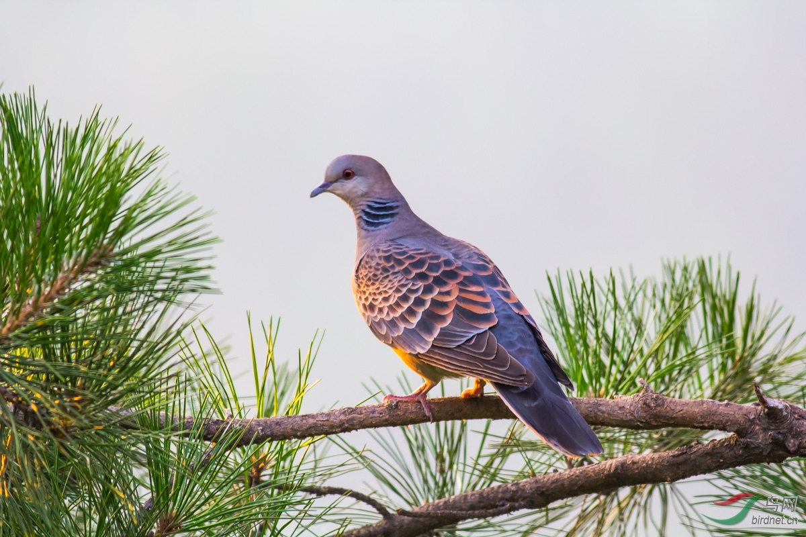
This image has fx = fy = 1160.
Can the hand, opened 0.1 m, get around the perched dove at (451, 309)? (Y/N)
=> N
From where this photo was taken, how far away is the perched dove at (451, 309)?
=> 92.3 cm
